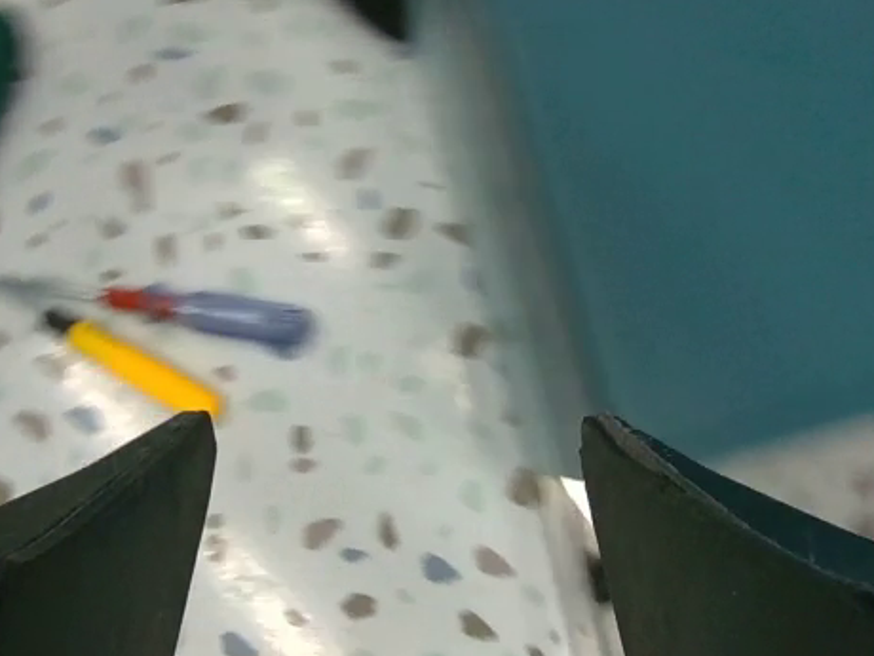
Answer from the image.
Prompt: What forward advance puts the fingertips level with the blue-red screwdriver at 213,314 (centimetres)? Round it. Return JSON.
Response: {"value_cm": 16}

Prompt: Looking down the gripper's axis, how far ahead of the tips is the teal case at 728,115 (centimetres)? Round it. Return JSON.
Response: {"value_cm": 12}

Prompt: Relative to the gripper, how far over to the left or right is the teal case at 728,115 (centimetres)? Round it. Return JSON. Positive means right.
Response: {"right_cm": 10}

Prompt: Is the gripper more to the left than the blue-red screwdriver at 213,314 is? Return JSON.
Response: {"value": false}

